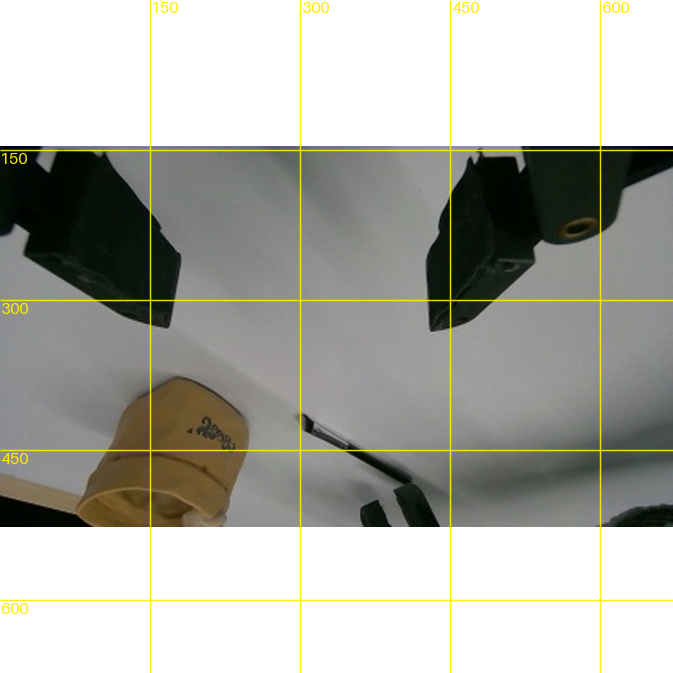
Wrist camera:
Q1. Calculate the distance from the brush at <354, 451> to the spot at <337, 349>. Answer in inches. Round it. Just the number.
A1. 5

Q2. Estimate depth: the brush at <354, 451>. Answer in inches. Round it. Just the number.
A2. 12

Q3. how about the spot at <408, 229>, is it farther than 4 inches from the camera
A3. yes

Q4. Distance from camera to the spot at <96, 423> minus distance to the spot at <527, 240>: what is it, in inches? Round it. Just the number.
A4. 7

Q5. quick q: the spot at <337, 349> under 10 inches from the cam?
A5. yes

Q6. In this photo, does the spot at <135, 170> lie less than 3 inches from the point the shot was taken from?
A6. no

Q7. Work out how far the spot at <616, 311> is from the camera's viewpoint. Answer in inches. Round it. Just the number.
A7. 9

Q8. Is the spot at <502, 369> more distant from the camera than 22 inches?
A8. no

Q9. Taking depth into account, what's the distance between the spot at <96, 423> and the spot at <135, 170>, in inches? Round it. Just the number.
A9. 8

